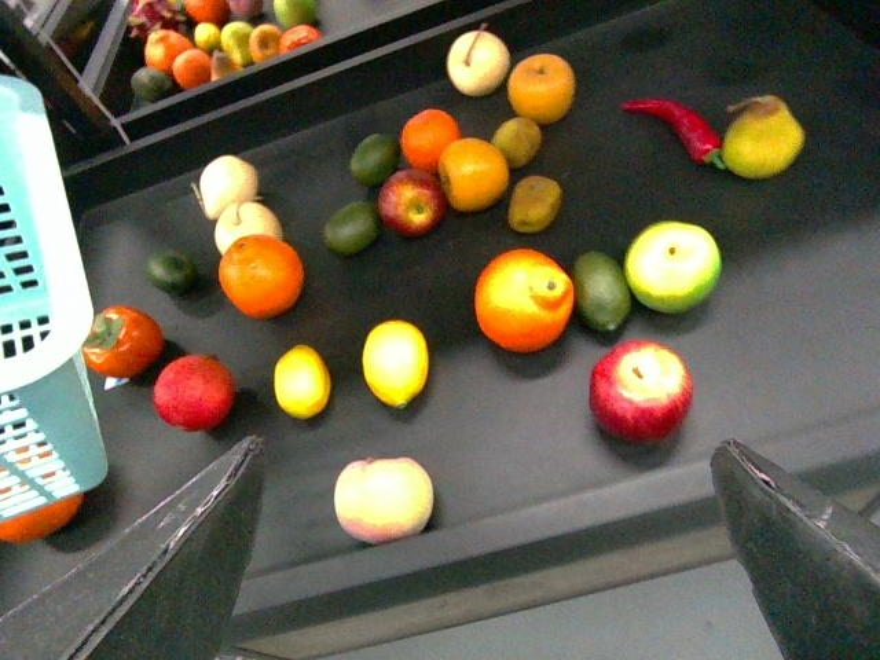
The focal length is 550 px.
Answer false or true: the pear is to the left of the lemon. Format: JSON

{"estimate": "false"}

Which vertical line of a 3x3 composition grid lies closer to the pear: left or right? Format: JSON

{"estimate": "right"}

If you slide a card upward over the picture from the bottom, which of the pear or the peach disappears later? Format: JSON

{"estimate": "the pear"}

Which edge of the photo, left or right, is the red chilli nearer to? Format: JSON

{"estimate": "right"}

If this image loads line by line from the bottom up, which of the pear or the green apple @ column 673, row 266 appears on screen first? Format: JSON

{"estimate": "the green apple"}

